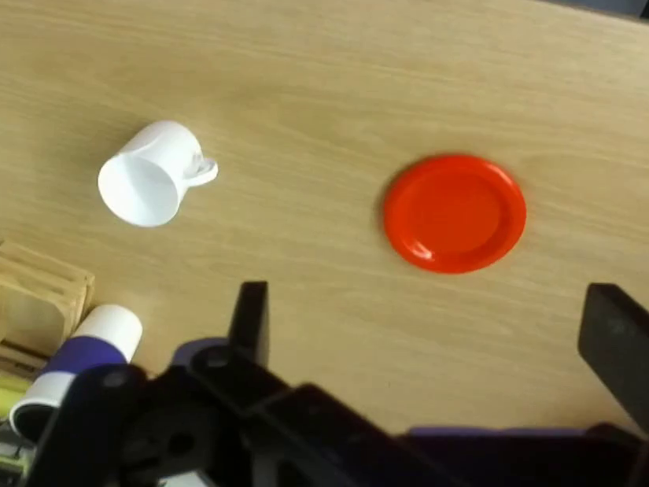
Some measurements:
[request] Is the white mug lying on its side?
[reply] Yes, it's on its side.
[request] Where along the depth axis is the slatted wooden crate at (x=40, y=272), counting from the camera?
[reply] The range from the camera to the slatted wooden crate at (x=40, y=272) is 64.9 centimeters.
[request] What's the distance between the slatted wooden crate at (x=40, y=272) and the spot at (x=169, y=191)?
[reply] Taking depth into account, the slatted wooden crate at (x=40, y=272) and the spot at (x=169, y=191) are 23.6 centimeters apart.
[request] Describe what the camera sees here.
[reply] A light wood-grain surface is seen from above, with a plain white mug toward the upper left and a round red dish to the right. At the lower left are a pale wooden crate, a white cylindrical object with a purple band and something yellow-green. Dark gripper parts cover much of the bottom and reach in at the right edge.
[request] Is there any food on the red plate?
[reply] No, it's empty.
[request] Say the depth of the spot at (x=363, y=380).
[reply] Seen from the camera, the spot at (x=363, y=380) lies at a depth of 72.3 centimeters.
